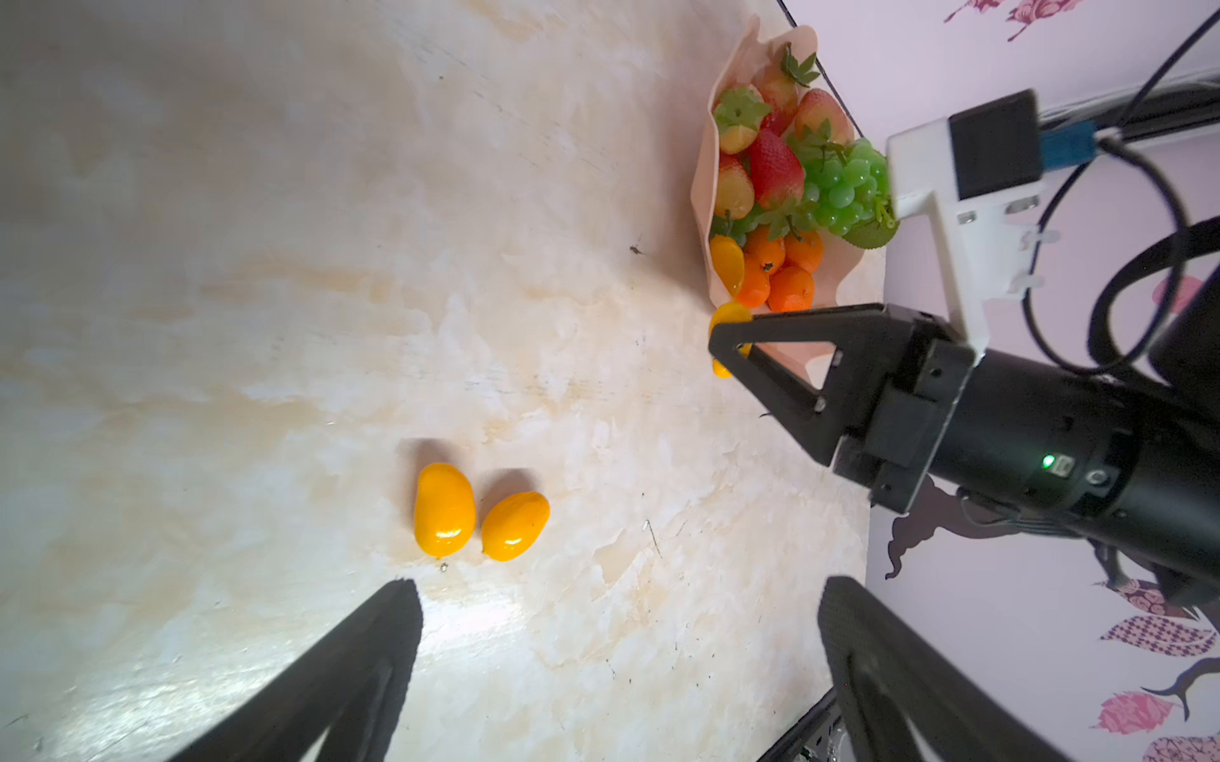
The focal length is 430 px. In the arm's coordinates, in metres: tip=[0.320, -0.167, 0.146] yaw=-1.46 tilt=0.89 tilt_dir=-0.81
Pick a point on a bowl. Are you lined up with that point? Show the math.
Bowl: at (704, 164)
Going straight down, the gripper lands at: (417, 498)
Gap right in the picture ≈ 0.154 m
Gap up in the picture ≈ 0.169 m
Picture right, in the arm's axes = (cos(yaw), sin(yaw)) = (cos(-1.46), sin(-1.46)) = (0.111, -0.994)
Picture up, in the arm's axes = (-sin(yaw), cos(yaw)) = (0.994, 0.111)
Move = gap right × picture right + gap up × picture up = 0.154 × (0.111, -0.994) + 0.169 × (0.994, 0.111) = (0.185, -0.134) m
Target = tip + move = (0.320, -0.167) + (0.185, -0.134) = (0.505, -0.301) m
Distance to move = √(0.185² + (-0.134)²) = 0.228 m
Lined up (within 0.02 m)? 0.228 ≥ 0.02, so no
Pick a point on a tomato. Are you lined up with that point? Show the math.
Tomato: at (726, 263)
Going straight down, the gripper lands at: (417, 498)
Gap right in the picture ≈ 0.188 m
Gap up in the picture ≈ 0.119 m
Picture right, in the arm's axes = (cos(yaw), sin(yaw)) = (cos(-1.46), sin(-1.46)) = (0.111, -0.994)
Picture up, in the arm's axes = (-sin(yaw), cos(yaw)) = (0.994, 0.111)
Move = gap right × picture right + gap up × picture up = 0.188 × (0.111, -0.994) + 0.119 × (0.994, 0.111) = (0.139, -0.174) m
Target = tip + move = (0.320, -0.167) + (0.139, -0.174) = (0.459, -0.341) m
Distance to move = √(0.139² + (-0.174)²) = 0.223 m
Lined up (within 0.02 m)? 0.223 ≥ 0.02, so no
